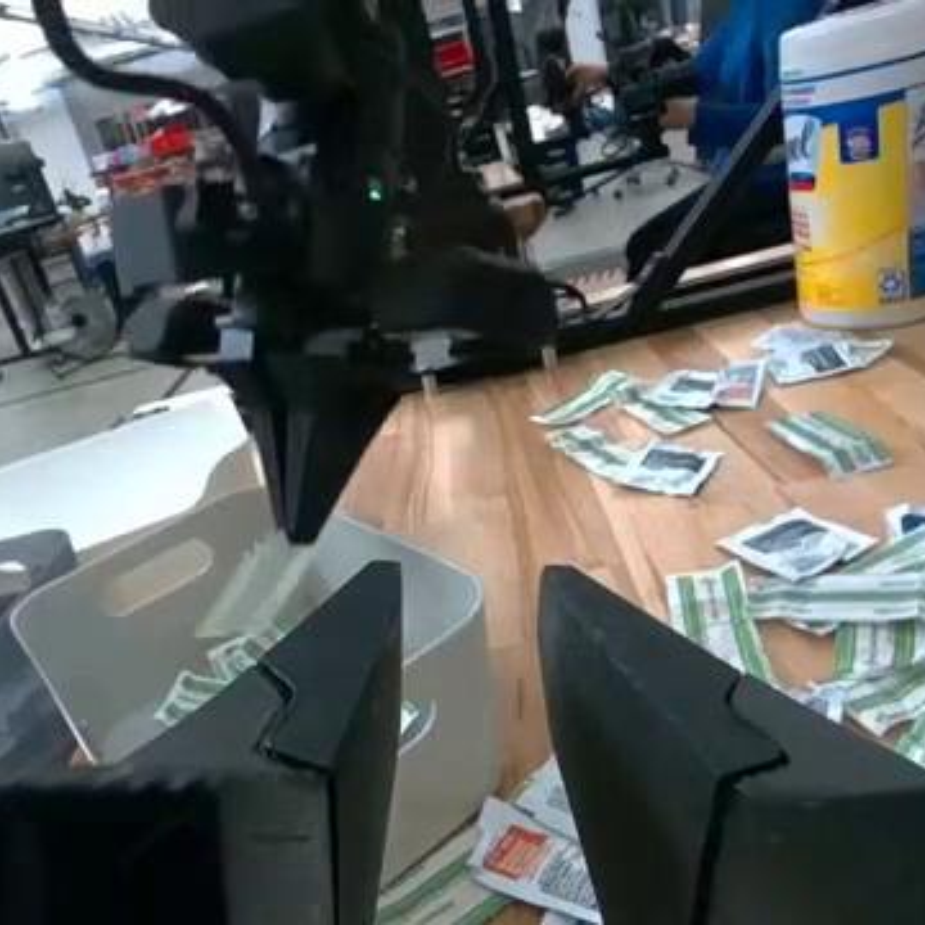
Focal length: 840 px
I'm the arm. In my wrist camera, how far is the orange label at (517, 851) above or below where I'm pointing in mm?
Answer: Down by 151 millimeters
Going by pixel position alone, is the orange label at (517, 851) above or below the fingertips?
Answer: Below
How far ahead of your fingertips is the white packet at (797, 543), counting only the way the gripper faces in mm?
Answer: 246 millimeters
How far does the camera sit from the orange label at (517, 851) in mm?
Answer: 268 millimeters
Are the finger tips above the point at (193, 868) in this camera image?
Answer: Yes
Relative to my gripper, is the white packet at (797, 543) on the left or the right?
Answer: Right
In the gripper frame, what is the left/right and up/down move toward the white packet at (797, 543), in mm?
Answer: Right by 166 millimeters, down by 103 millimeters
